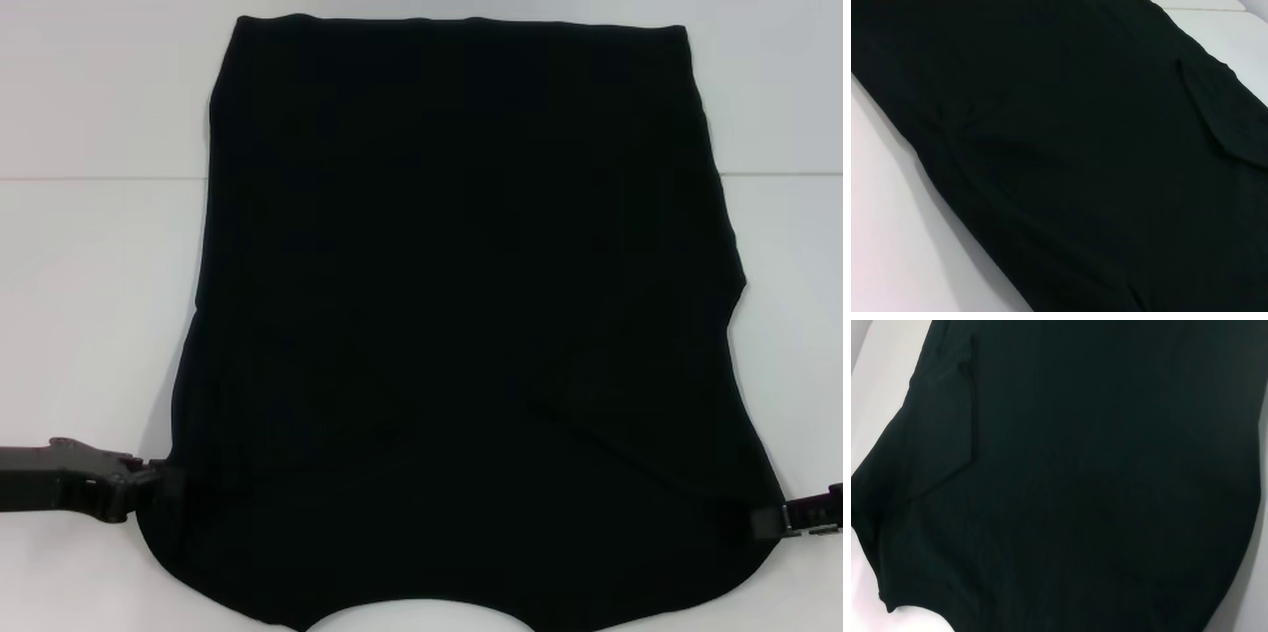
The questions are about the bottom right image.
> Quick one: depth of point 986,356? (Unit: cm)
It's about 42.0 centimetres away.
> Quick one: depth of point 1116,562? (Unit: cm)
It's about 24.5 centimetres away.
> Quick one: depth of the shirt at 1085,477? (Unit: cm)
It's about 28.1 centimetres away.
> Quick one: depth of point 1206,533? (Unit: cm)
It's about 21.4 centimetres away.
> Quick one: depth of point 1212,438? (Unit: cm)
It's about 22.6 centimetres away.
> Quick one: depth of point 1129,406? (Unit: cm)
It's about 27.2 centimetres away.
